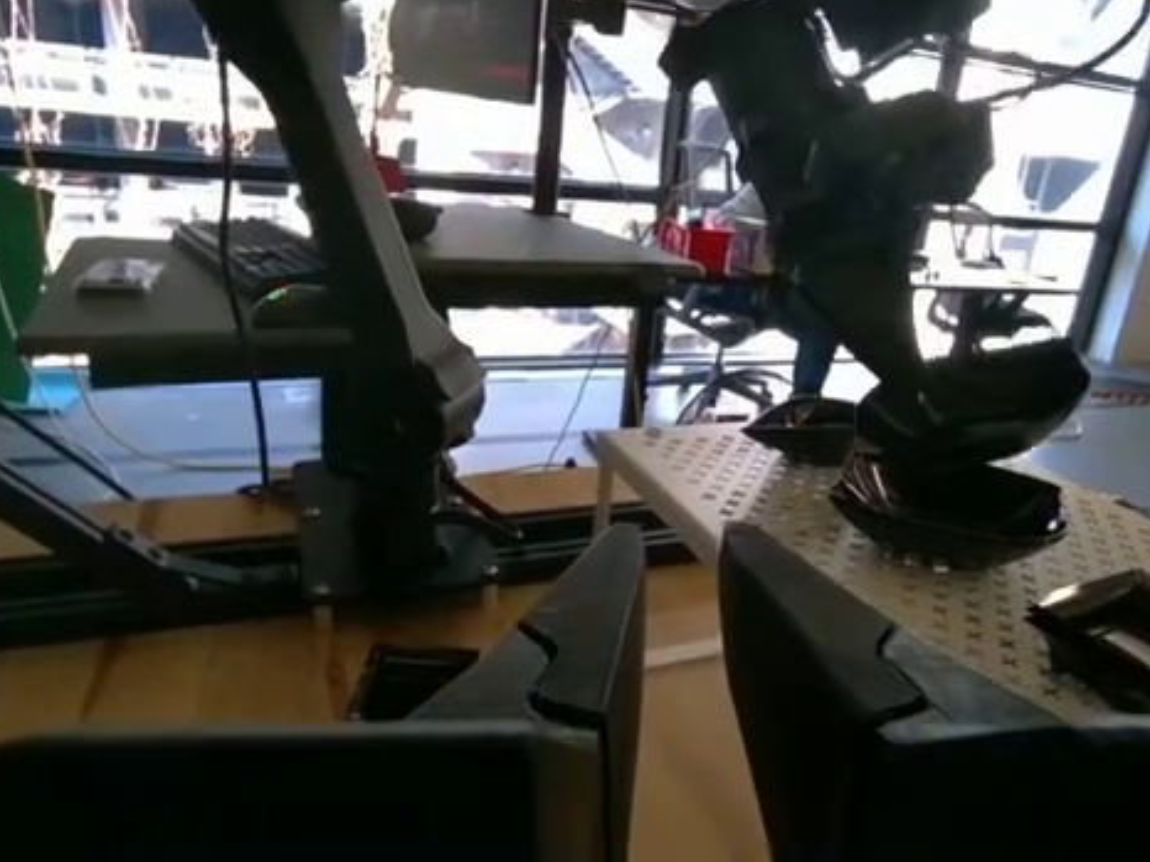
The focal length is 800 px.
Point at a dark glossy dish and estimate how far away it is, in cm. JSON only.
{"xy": [968, 517], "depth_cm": 31.6}
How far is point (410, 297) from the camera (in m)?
0.483
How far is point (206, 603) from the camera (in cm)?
48.4
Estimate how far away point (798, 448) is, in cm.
40.9
